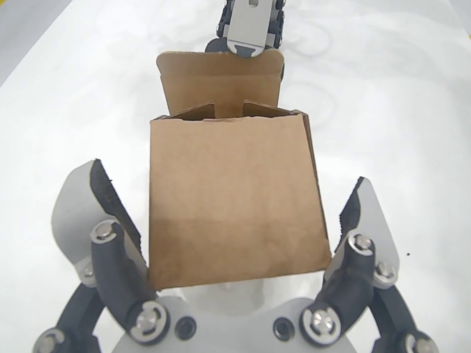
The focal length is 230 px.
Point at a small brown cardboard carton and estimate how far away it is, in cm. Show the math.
Position in the image: (234, 202)
Endpoints: (150, 172), (313, 154)
Size in the image = √((313 − 150)² + (172 − 154)²) = 164 px
Physical size ≈ 8.5 cm
Depth = focal length × physical size ÷ size in the image = 230 × 8.5 ÷ 164 = 11.9 cm
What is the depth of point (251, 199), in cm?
11.2
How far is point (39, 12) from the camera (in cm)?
131.4
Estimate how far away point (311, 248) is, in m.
0.109
